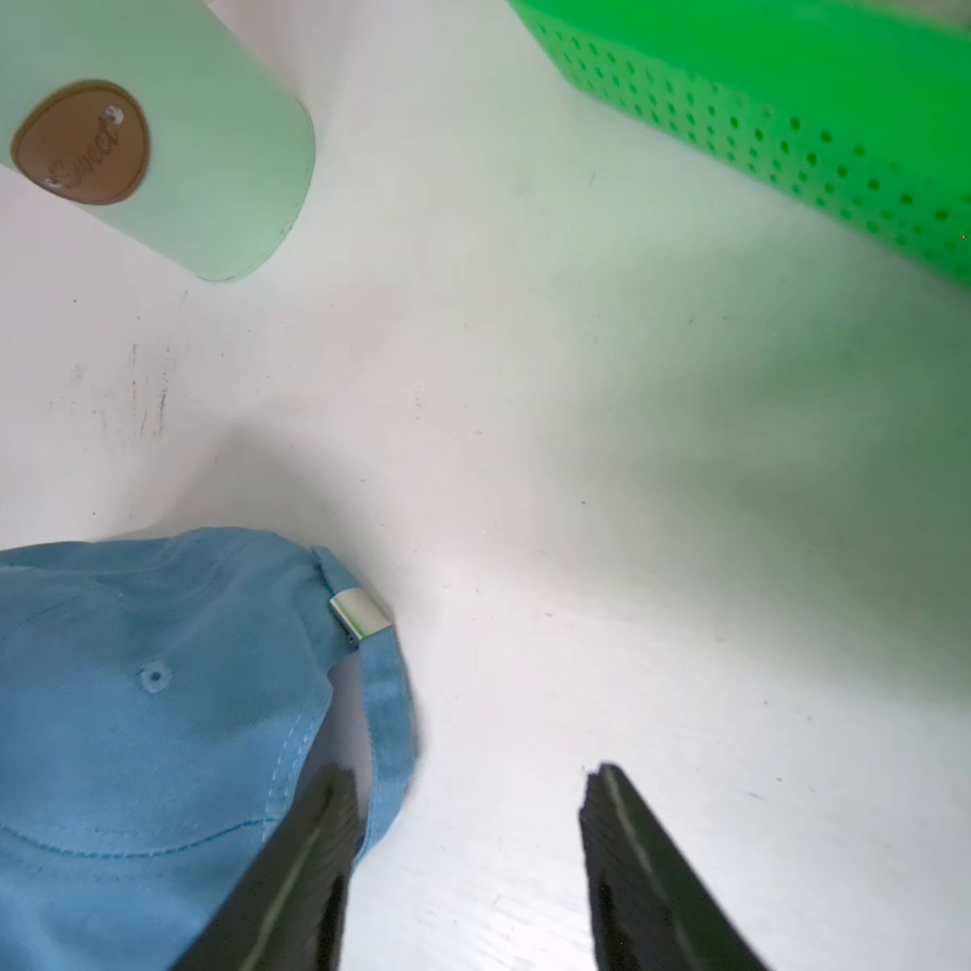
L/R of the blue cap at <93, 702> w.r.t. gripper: Left
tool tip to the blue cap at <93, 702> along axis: 4 cm
